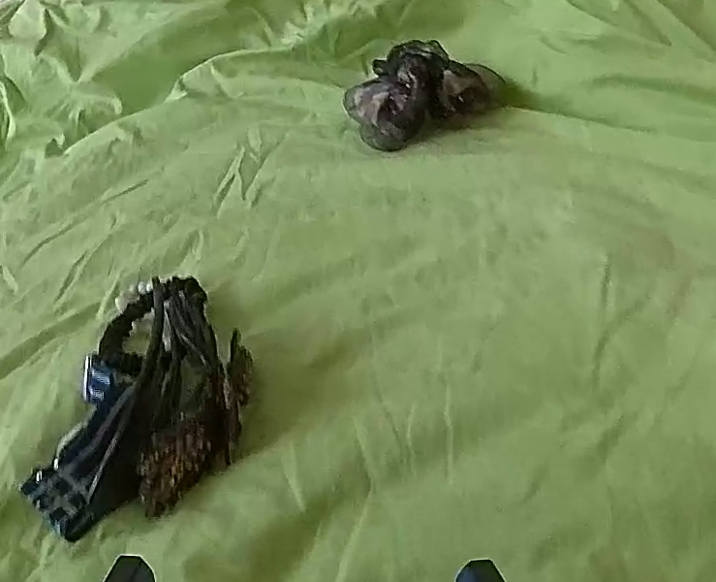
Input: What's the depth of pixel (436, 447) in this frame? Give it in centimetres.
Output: That's 20.6 cm.
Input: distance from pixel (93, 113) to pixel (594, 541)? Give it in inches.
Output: I get 21.7 in.
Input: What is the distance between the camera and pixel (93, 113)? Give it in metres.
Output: The camera is 0.526 m from pixel (93, 113).
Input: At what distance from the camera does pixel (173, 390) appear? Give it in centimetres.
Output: Around 21.6 cm.
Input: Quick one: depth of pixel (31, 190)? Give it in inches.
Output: It's about 18.1 in away.
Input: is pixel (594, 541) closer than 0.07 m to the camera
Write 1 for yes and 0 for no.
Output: 0
